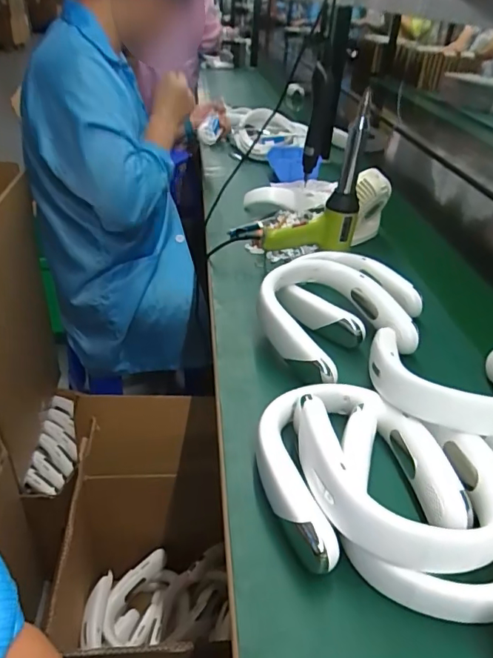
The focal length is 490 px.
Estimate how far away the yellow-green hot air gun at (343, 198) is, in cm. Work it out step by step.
Edge pixels: (371, 92), (259, 244)
Real size ≈ 31.4 cm
Size in the image = √((371 - 259)² + (244 - 92)²) = 189 px
Distance from the camera = focal length · real size / size in the image = 490 · 31.4 / 189 = 81.4 cm
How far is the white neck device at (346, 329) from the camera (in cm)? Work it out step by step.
Edge pixels: (258, 309), (422, 309)
Real size ≈ 23.2 cm
Size in the image = 422 - 258 = 164 px
Distance from the camera = focal length · real size / size in the image = 490 · 23.2 / 164 = 69.3 cm
